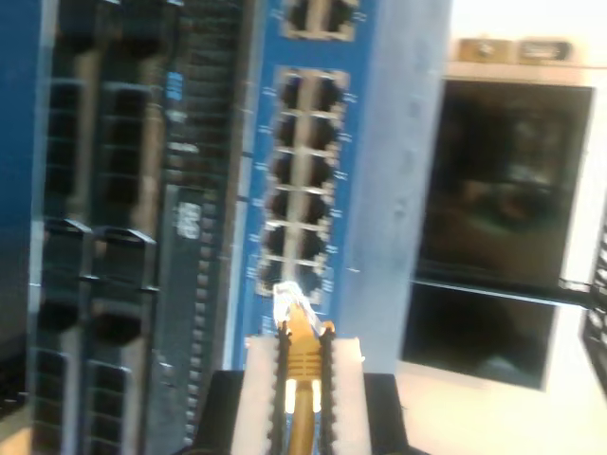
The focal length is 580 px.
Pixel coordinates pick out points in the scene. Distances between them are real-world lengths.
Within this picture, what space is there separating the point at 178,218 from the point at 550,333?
2575 millimetres

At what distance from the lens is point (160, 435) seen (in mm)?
237

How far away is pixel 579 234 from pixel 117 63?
2.311m

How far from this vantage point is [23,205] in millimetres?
410

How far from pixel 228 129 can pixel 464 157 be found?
7.231 ft

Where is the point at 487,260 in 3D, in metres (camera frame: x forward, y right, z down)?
(2.385, 0.730, 0.144)

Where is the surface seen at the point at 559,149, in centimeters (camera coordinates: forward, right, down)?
(221.4, 94.6, -28.9)

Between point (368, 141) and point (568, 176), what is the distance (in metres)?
2.241

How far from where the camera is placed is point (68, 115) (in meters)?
0.229

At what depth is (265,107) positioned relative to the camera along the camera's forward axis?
0.218 m

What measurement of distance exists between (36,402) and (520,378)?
263.6cm

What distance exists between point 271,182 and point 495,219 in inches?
88.53

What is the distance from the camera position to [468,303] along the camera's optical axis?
2.573m

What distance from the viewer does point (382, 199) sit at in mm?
260

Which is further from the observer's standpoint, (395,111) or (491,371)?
(491,371)

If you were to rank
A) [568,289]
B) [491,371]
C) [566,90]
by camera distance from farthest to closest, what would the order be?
[491,371], [566,90], [568,289]

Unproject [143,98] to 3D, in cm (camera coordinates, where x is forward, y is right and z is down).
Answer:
(22.0, -6.3, -4.8)

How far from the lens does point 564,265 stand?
228.7 cm

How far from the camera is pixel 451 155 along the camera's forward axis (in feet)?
7.607

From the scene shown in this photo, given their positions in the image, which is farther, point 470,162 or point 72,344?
point 470,162

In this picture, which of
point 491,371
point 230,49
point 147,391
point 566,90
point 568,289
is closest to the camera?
point 230,49

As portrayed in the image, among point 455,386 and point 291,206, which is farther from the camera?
point 455,386

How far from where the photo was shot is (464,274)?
0.923 metres
